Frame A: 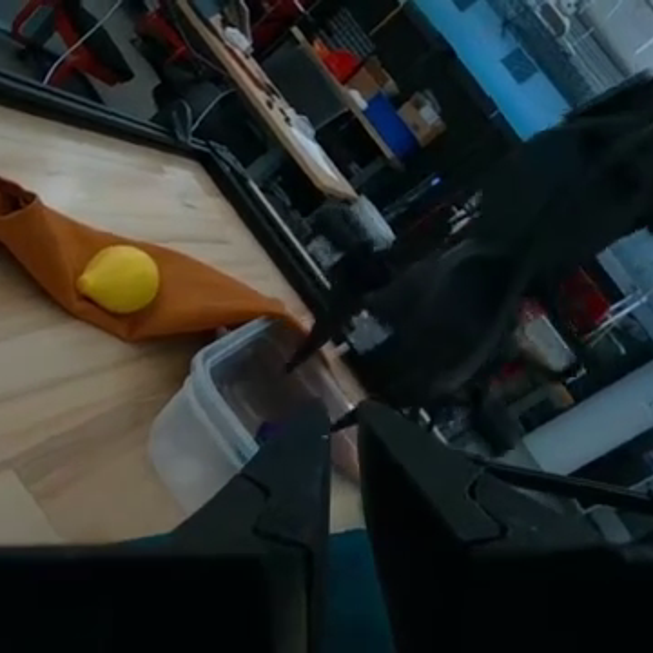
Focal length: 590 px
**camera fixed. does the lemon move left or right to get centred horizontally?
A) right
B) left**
A

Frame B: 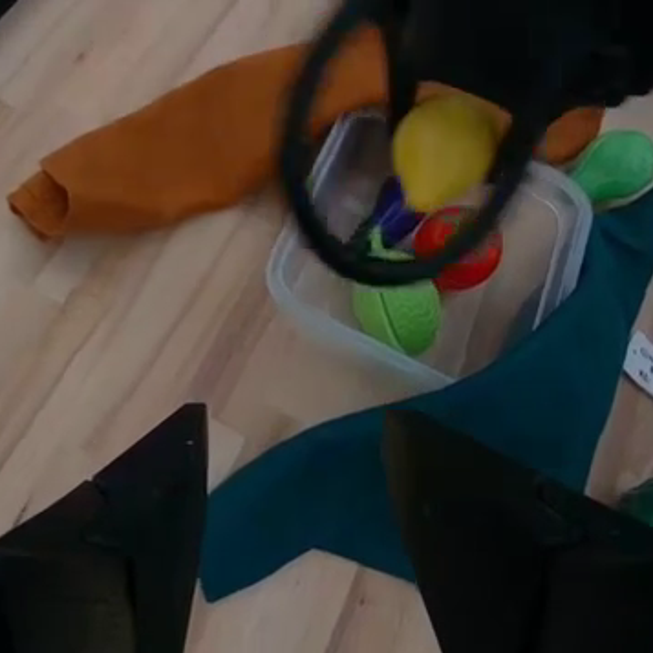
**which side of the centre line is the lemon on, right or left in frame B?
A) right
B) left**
A

